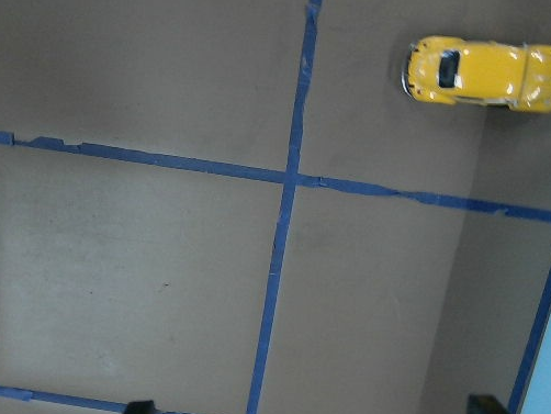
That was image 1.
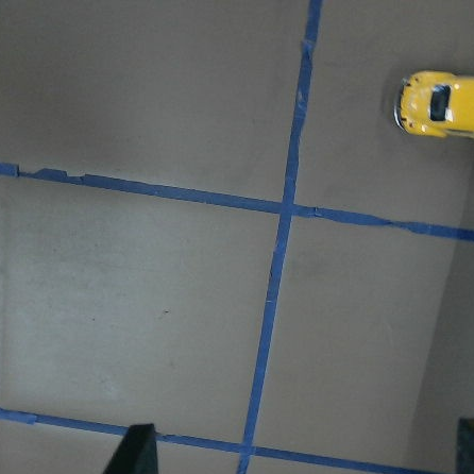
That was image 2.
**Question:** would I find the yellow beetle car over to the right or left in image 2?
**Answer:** Right

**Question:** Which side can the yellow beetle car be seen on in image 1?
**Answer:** Right

